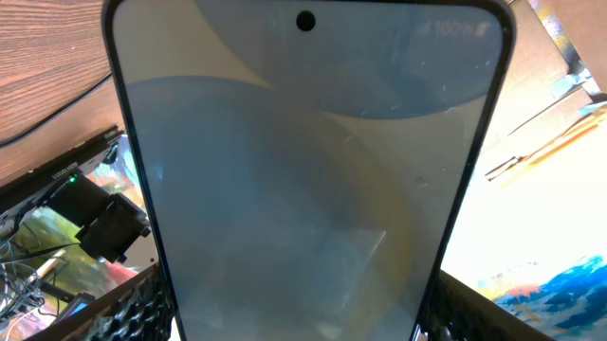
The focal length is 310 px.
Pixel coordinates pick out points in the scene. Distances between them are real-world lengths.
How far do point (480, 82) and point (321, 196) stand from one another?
41 mm

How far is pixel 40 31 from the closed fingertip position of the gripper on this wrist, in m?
0.281

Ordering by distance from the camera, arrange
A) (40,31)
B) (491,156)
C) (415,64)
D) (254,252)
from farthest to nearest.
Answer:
(491,156), (40,31), (254,252), (415,64)

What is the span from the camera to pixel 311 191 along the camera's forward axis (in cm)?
7.3

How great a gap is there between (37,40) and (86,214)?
0.269 meters

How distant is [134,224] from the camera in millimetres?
433

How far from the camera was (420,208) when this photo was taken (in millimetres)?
74

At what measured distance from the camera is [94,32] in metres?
0.291

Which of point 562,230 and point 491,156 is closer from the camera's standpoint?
point 491,156

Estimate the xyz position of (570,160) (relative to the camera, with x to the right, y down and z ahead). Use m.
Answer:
(0.783, -0.031, 0.897)

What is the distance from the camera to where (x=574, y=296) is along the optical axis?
1.196m

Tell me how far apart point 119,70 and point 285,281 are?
6.4cm

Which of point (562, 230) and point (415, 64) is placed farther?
point (562, 230)

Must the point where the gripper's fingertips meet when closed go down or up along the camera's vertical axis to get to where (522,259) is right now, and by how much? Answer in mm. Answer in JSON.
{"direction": "down", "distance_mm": 297}

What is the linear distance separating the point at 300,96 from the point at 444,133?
0.032 meters

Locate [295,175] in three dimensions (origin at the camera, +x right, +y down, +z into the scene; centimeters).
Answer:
(-0.2, 0.1, 7.1)

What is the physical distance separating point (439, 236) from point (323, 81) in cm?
4.7

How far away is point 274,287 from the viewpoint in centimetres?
8.5

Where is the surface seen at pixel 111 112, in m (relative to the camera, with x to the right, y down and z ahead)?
(-0.310, -0.095, 0.491)

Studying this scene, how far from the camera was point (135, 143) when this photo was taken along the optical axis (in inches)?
2.70

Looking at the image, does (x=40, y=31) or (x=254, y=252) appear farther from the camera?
(x=40, y=31)

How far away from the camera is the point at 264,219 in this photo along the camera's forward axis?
0.076 metres

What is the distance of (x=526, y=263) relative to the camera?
3.795 feet

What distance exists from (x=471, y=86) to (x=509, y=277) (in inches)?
57.25

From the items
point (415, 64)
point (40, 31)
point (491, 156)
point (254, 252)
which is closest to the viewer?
point (415, 64)

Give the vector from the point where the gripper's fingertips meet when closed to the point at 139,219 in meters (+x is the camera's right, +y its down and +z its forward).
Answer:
(-0.235, 0.036, 0.345)

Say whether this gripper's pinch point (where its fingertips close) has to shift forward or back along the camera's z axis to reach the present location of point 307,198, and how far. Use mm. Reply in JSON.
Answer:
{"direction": "back", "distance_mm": 22}
